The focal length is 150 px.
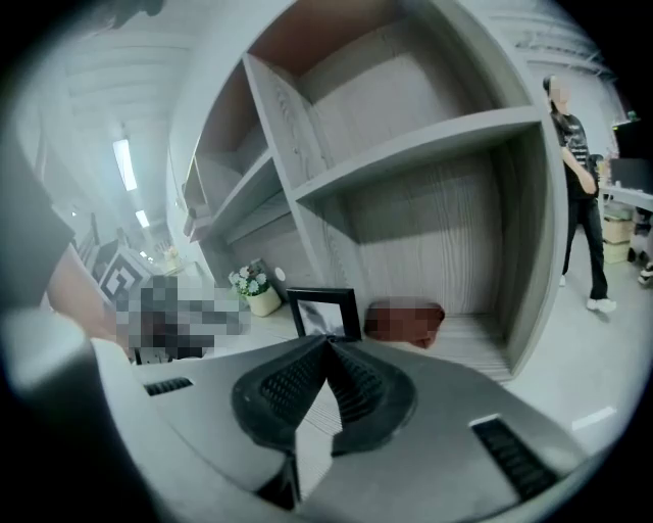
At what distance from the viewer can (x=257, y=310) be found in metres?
0.50

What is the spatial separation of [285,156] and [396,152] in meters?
0.14

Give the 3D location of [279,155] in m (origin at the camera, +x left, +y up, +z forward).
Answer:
(0.058, 0.125, 0.163)

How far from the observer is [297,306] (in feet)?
0.76

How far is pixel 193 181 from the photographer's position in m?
0.42

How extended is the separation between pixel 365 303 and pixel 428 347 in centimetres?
14.0

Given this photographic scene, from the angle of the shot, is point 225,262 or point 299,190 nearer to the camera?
point 299,190

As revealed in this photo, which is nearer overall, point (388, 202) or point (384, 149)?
point (384, 149)

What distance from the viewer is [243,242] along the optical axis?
0.57 metres

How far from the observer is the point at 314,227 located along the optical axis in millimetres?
201

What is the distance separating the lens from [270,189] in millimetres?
303

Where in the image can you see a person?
(580, 194)

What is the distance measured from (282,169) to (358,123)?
16.4 cm

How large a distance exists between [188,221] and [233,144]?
0.28 m

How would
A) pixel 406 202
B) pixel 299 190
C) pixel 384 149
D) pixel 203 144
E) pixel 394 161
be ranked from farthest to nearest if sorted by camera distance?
1. pixel 203 144
2. pixel 406 202
3. pixel 299 190
4. pixel 394 161
5. pixel 384 149

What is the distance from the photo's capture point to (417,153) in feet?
0.38

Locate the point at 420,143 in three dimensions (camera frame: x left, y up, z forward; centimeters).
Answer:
(-7.2, 8.8, 9.0)

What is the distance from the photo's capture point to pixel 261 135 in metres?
0.32
